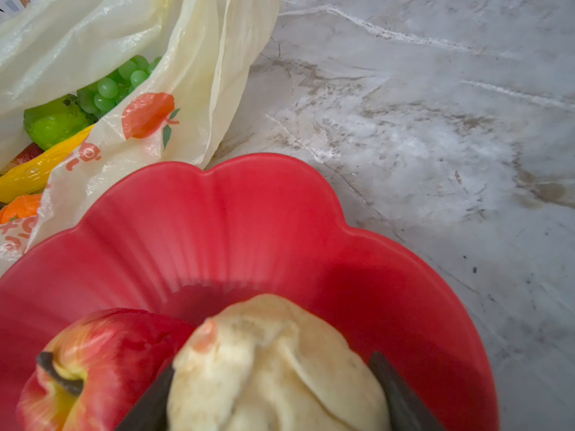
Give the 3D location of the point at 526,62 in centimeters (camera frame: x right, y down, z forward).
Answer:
(16.9, -10.1, 19.9)

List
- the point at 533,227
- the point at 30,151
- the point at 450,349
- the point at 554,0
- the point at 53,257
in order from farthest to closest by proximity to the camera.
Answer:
the point at 30,151 > the point at 554,0 > the point at 53,257 > the point at 533,227 > the point at 450,349

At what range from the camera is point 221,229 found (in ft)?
0.566

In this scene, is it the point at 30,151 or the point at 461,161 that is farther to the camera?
the point at 30,151

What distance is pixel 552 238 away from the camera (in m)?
0.141

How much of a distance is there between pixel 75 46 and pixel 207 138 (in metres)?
0.147

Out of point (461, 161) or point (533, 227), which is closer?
point (533, 227)

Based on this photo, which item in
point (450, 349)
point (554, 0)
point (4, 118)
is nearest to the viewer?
point (450, 349)

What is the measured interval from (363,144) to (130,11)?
21.9 centimetres

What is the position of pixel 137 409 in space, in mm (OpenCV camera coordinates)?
(-38, 45, 69)

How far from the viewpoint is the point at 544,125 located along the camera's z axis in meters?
0.172

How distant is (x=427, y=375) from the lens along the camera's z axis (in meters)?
0.100

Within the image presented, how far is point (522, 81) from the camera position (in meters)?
0.192

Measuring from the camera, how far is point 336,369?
72mm

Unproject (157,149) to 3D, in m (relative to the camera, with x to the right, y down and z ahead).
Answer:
(-0.096, -0.046, 0.200)

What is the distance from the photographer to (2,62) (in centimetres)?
22.0

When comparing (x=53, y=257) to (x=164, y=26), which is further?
(x=164, y=26)

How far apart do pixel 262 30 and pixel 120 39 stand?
15.6cm

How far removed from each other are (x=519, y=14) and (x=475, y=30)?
3.2cm

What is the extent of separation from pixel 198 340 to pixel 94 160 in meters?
0.170

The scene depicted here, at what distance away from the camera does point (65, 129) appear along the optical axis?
0.295 m

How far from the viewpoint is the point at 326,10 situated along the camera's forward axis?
32.1cm

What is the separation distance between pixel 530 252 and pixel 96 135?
262mm
